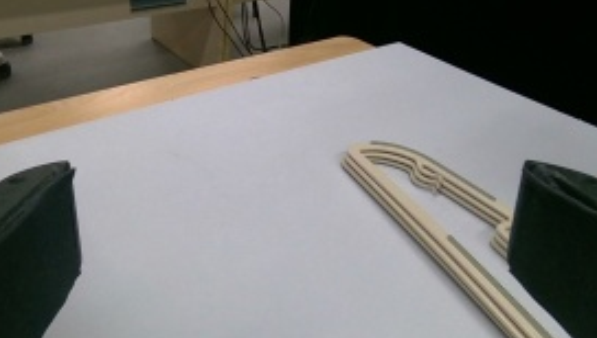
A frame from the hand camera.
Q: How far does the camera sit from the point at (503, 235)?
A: approximately 39.1 centimetres
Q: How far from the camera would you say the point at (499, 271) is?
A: approximately 36.6 centimetres
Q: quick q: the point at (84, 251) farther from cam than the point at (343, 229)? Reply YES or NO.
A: NO
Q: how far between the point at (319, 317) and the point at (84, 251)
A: approximately 16.6 centimetres
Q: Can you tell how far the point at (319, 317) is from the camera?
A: approximately 30.6 centimetres
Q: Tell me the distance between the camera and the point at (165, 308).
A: approximately 29.0 centimetres
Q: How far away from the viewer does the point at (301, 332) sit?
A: approximately 29.4 centimetres
